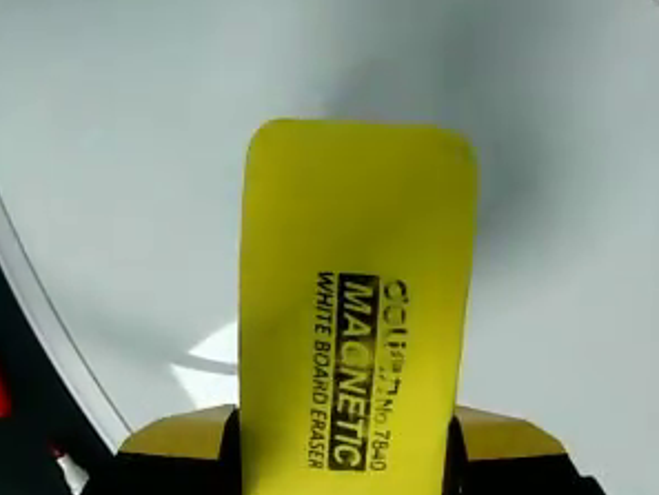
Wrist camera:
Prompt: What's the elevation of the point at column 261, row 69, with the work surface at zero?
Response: 0.000 m.

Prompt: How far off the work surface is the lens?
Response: 0.179 m.

